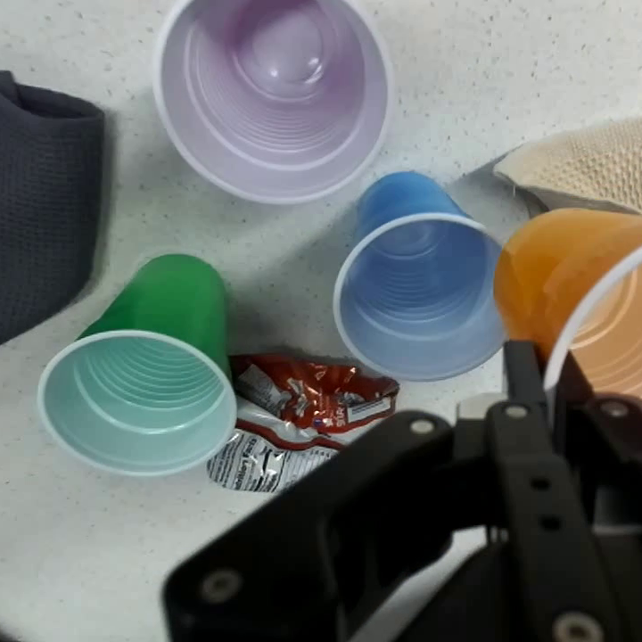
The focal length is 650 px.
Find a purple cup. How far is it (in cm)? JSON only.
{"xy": [272, 87], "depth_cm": 36.1}
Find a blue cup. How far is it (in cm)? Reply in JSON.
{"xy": [415, 306], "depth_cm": 36.8}
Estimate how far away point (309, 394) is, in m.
0.427
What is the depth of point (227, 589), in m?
0.084
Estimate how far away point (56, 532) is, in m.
0.522
